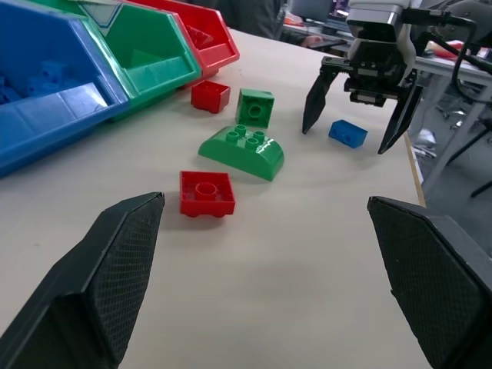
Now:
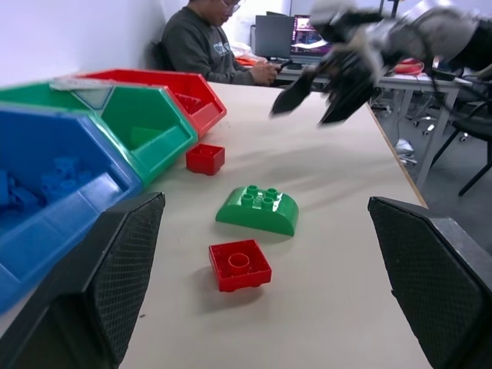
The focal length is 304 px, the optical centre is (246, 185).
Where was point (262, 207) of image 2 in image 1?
[245, 146]
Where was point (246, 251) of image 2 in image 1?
[216, 182]
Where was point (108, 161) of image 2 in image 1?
[96, 71]
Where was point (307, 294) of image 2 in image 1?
[268, 233]
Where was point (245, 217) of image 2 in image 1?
[226, 153]
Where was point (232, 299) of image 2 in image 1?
[192, 223]
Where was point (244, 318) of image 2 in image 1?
[198, 242]
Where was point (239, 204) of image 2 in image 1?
[223, 140]
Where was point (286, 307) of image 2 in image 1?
[242, 240]
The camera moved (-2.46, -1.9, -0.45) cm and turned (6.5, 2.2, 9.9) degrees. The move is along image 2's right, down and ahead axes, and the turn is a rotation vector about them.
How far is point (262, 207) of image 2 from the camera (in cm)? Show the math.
Same point in image 1: (245, 146)
Lens distortion: small
With the camera's turn undone = (245, 146) rotated by (-6.5, -2.2, -9.9) degrees = (230, 182)
Shift in x = 230 − 262 = -32 px
Pixels from centre = 230 − 246 = -16 px
Depth = (focal length × move right − pixels from centre × move ahead) / shift = (304 × (-2.46) − (-16) × (-0.45)) / (-32) = (-747.84 − 7.2) / (-32) = -755.04 / (-32) = 23.6 cm
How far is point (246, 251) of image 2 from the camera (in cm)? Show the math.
Same point in image 1: (216, 182)
Lens distortion: small
With the camera's turn undone = (216, 182) rotated by (-6.5, -2.2, -9.9) degrees = (207, 223)
Shift in x = 207 − 246 = -39 px
Pixels from centre = 207 − 246 = -39 px
Depth = (focal length × move right − pixels from centre × move ahead) / shift = (304 × (-2.46) − (-39) × (-0.45)) / (-39) = (-747.84 − 17.55) / (-39) = -765.39 / (-39) = 19.6 cm
